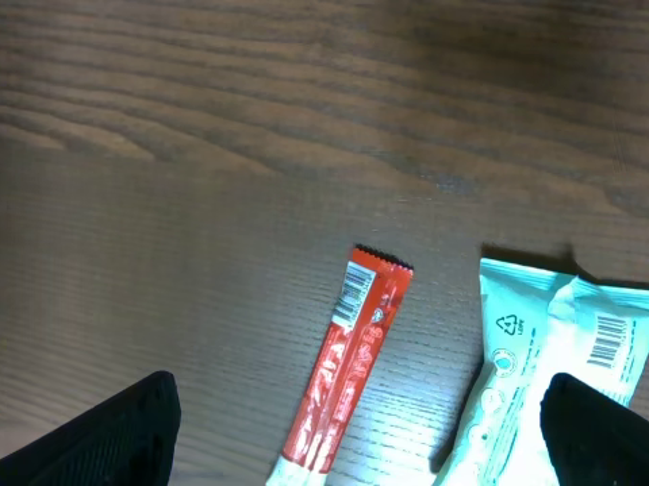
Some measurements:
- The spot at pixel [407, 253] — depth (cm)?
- 22.6 centimeters.
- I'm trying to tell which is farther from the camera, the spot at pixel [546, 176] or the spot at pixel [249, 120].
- The spot at pixel [249, 120].
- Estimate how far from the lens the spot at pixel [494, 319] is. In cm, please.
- 19.6 centimeters.
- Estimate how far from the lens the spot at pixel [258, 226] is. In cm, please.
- 24.6 centimeters.
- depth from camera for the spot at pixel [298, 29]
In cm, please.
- 23.1 centimeters.
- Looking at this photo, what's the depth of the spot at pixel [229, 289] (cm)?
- 25.4 centimeters.
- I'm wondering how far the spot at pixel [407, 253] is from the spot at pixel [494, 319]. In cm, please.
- 5.4 centimeters.
